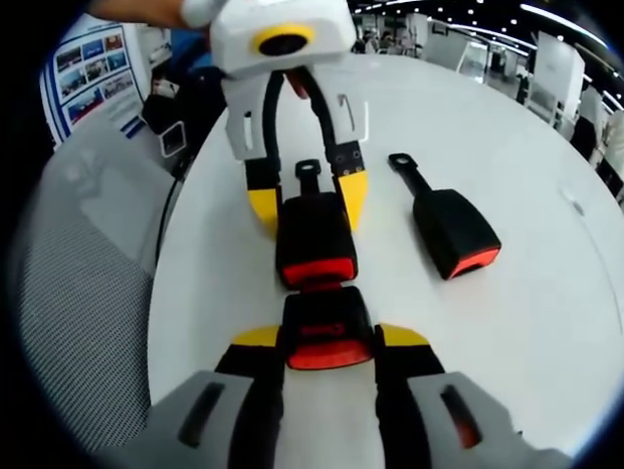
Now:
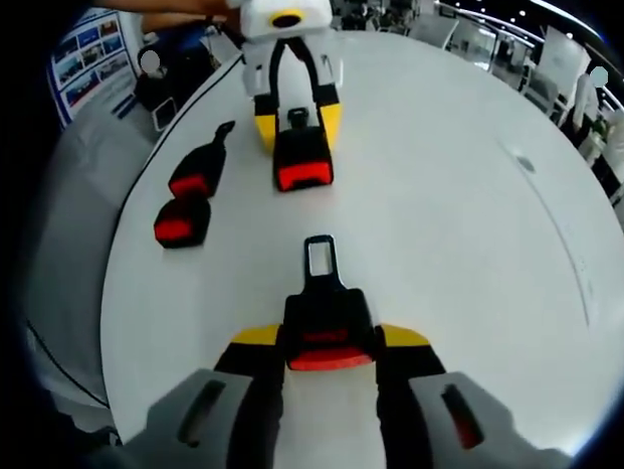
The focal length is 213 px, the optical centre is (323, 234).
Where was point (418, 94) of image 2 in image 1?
[487, 137]
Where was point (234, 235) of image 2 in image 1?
hidden
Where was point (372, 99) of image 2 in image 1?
[458, 145]
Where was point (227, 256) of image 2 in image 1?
hidden
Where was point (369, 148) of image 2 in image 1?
[493, 216]
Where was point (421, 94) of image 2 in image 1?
[489, 137]
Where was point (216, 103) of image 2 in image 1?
hidden
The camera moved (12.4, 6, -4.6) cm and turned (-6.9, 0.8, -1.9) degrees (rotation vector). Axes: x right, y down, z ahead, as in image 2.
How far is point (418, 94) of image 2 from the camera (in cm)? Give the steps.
Same point in image 1: (487, 137)
Lens distortion: too large to triangulate
Estimated depth ≈ 29.6 cm
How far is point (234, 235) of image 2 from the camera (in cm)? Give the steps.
Same point in image 1: hidden, so can't triangulate
Estimated depth ≈ 17.0 cm
